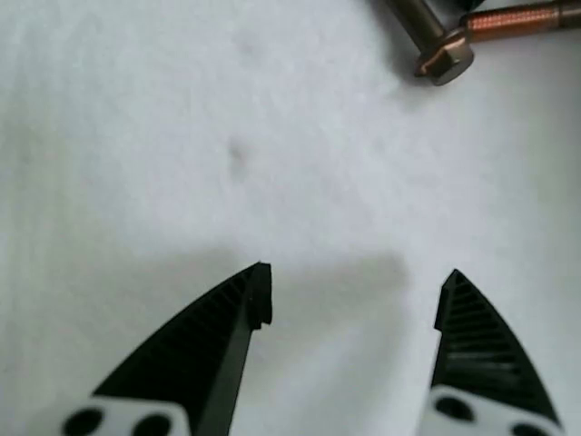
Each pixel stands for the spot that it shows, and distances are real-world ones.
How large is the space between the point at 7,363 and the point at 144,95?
0.11m

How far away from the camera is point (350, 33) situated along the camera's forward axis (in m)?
0.16

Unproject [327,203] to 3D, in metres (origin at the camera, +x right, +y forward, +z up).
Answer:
(0.014, 0.156, 0.006)

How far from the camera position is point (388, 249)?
0.15 m

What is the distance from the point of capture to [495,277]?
0.15m

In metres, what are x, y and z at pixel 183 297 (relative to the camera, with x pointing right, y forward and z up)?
(-0.041, 0.157, -0.030)

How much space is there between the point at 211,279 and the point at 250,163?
0.155ft

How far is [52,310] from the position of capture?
0.16 metres

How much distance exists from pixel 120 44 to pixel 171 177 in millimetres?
60

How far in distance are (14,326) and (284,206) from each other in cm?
11.1

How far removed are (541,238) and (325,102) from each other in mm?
95

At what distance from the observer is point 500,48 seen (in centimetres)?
15.8

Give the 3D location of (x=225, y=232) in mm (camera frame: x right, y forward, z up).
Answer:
(-25, 157, -5)

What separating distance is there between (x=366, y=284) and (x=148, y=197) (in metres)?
0.09

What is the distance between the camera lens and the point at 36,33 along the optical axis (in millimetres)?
169

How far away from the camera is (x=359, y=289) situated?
15.4 cm

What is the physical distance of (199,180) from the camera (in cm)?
15.9

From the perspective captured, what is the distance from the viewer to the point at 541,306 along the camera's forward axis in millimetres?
149
